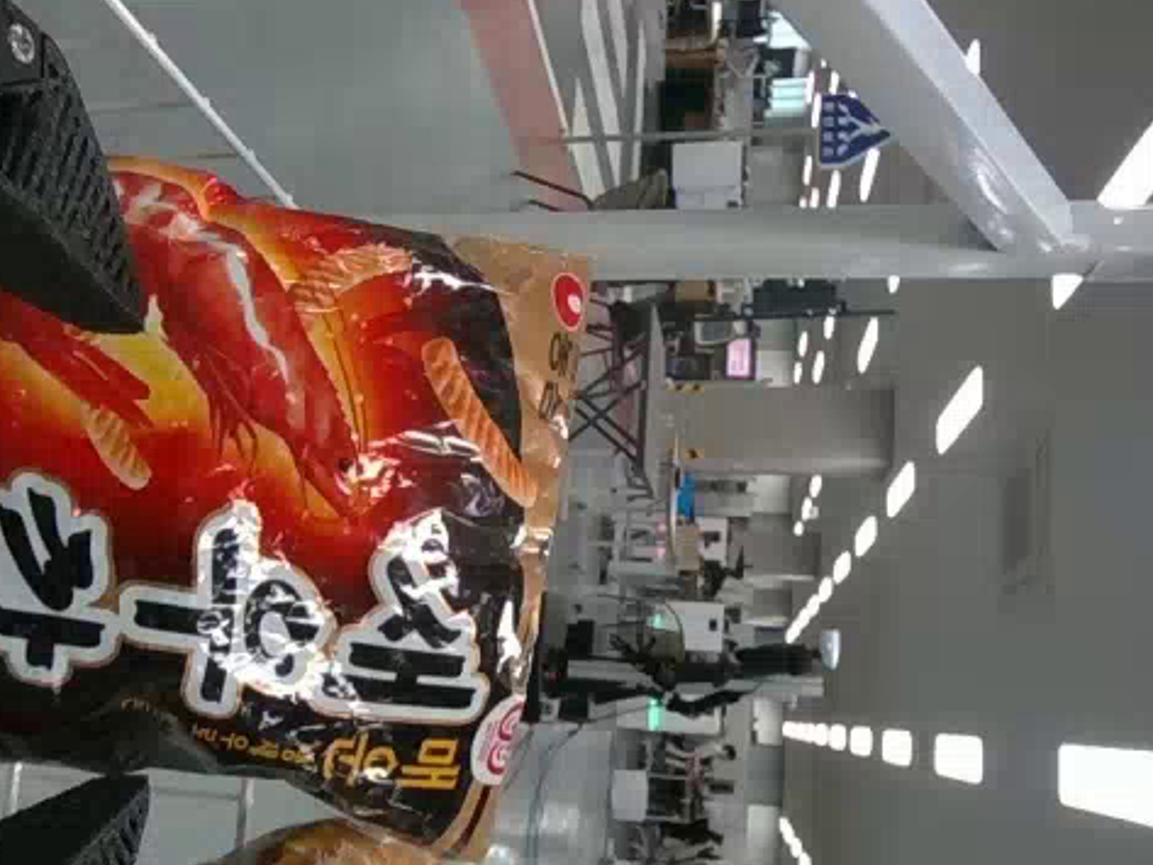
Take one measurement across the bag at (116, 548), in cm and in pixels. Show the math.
Physical size ≈ 13.9 cm
Opposite edges: (85, 766), (172, 168)
Apparent size = √((172 − 85)² + (766 − 168)²) = 604 px
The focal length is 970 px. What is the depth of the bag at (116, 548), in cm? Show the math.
Distance = focal length × physical size ÷ apparent size = 970 × 13.9 ÷ 604 = 22.3 cm
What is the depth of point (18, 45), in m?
0.128
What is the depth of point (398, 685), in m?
0.232
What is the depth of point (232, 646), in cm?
21.4
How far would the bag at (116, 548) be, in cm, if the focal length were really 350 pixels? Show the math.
Distance = focal length × physical size ÷ apparent size = 350 × 13.9 ÷ 604 = 8.1 cm
